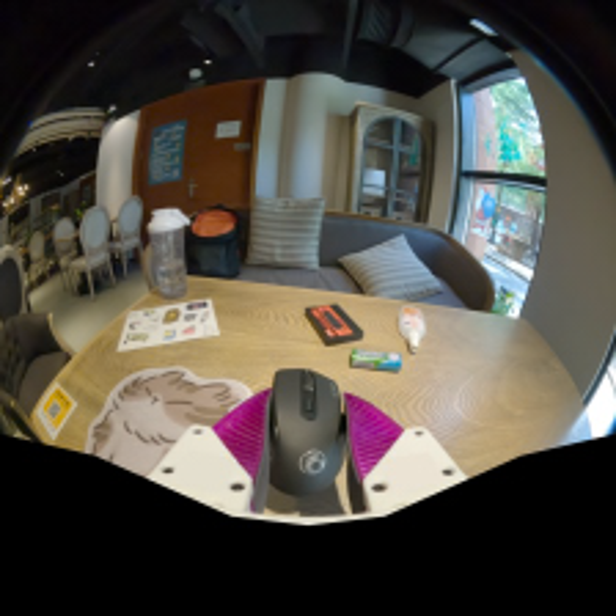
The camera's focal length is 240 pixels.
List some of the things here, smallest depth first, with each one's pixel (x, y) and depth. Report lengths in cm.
1. cat-shaped mat: [149, 411]; 25.7 cm
2. green battery pack: [361, 358]; 38.1 cm
3. clear plastic water bottle: [166, 226]; 44.7 cm
4. white sticker sheet: [193, 320]; 46.9 cm
5. red black cassette tape: [331, 323]; 47.7 cm
6. gray sofa: [466, 284]; 115.4 cm
7. striped pillow: [389, 268]; 122.1 cm
8. black orange backpack: [213, 235]; 122.3 cm
9. striped pillow: [284, 232]; 134.1 cm
10. wooden display cabinet: [391, 149]; 189.7 cm

